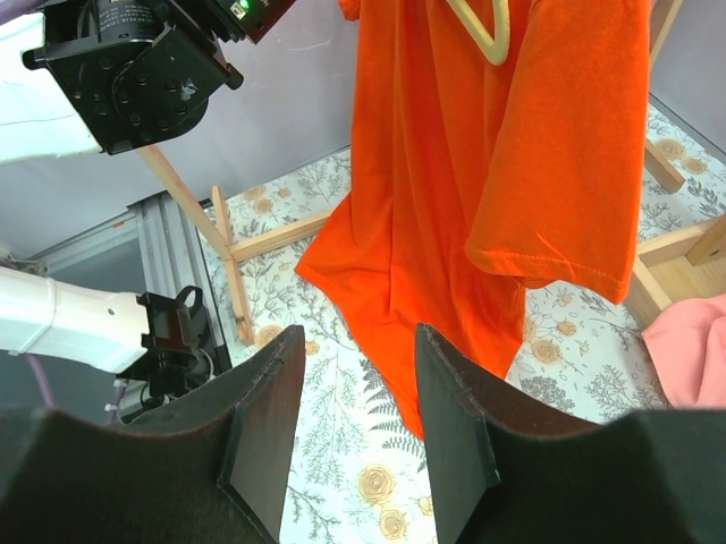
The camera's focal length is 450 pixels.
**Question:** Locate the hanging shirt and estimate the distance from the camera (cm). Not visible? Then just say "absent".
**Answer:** (x=454, y=170), 42.0 centimetres

